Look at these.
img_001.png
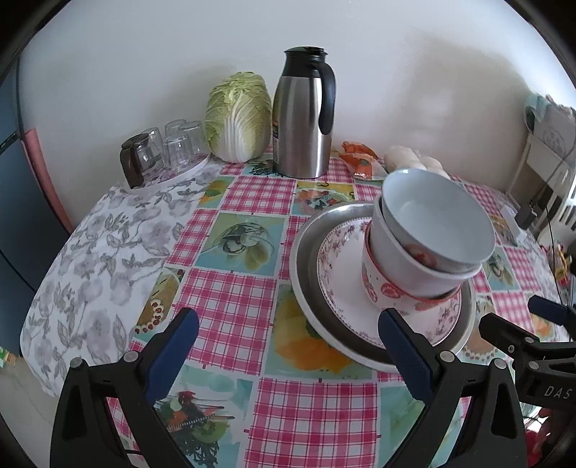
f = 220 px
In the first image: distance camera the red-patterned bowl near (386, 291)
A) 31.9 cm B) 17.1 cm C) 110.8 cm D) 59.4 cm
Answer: B)
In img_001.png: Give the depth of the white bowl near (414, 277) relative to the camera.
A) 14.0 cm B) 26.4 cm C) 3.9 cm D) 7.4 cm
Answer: A)
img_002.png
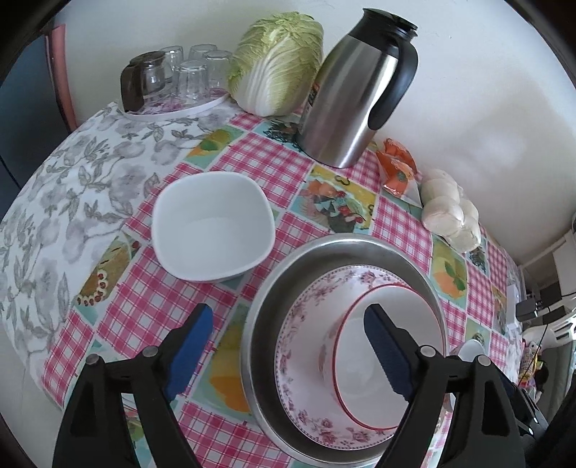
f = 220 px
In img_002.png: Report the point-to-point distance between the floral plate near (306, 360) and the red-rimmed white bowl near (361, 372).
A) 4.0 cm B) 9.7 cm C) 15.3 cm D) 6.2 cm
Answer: D)
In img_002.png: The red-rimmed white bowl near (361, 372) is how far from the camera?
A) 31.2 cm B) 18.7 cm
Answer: B)
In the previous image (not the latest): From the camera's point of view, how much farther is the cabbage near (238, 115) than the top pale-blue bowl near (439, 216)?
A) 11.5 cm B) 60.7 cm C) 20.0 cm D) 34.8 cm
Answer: C)
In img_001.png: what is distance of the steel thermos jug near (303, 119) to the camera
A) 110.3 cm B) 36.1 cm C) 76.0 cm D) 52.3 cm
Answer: B)
